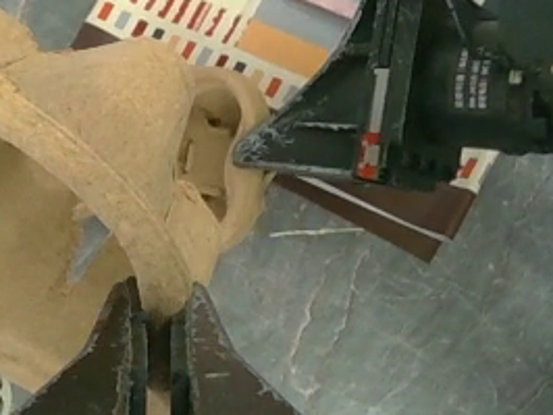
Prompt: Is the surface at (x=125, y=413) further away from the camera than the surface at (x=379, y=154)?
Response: No

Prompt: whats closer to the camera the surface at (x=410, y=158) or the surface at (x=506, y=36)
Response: surface at (x=506, y=36)

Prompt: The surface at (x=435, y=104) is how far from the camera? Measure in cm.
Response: 36.5

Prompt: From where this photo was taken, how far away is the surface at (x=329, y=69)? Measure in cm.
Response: 40.2

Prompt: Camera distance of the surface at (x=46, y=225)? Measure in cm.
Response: 17.7

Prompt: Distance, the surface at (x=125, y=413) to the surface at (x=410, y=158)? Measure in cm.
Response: 29.9

